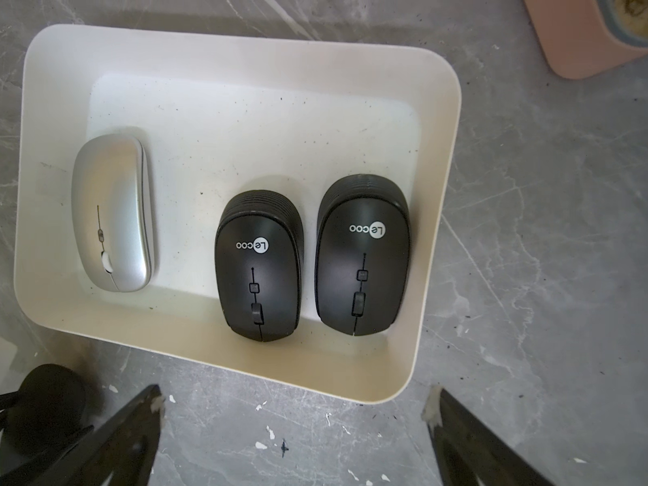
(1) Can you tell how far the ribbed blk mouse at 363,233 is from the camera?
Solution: ~164 mm
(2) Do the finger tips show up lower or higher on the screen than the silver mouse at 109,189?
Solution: lower
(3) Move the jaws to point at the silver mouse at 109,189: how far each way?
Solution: 136 mm left, then 31 mm up
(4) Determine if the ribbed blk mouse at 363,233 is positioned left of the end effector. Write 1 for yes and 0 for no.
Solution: 0
